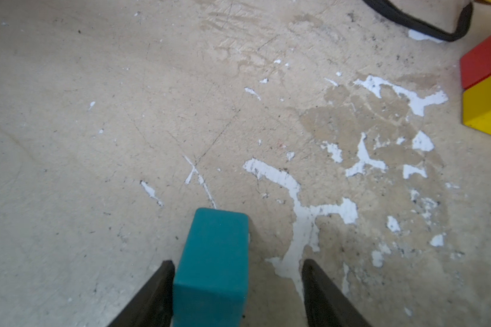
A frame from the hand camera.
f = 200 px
Operator: What planar nudge makes the fingers point straight at the black strap at (415, 25)?
[a] right: 147 millimeters, down: 105 millimeters [b] left: 147 millimeters, down: 105 millimeters [c] right: 147 millimeters, up: 105 millimeters [d] left: 147 millimeters, up: 105 millimeters
Robot: c
Operator: How far past the fingertips, in the pointing direction, is the black strap at (415, 25)?
[a] 128 millimeters [b] 204 millimeters
Robot: a
